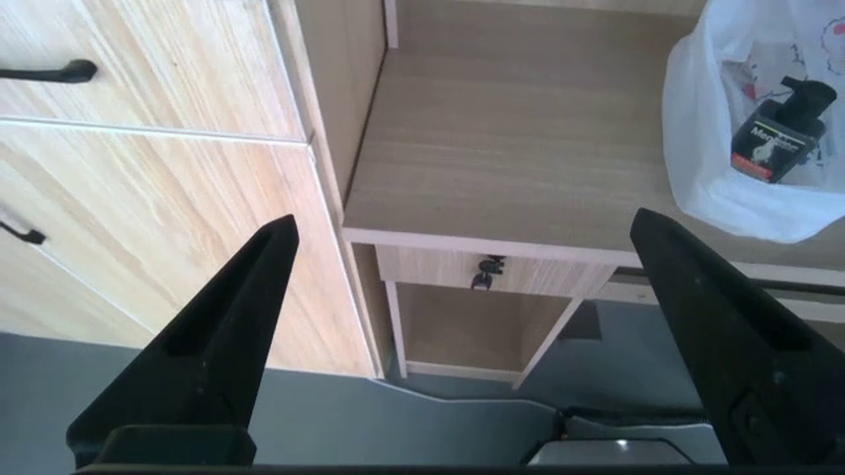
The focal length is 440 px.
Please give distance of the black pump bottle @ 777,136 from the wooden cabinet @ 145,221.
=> 66.9 centimeters
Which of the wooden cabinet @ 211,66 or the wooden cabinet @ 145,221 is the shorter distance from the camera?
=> the wooden cabinet @ 211,66
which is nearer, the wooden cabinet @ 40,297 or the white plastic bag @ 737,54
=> the white plastic bag
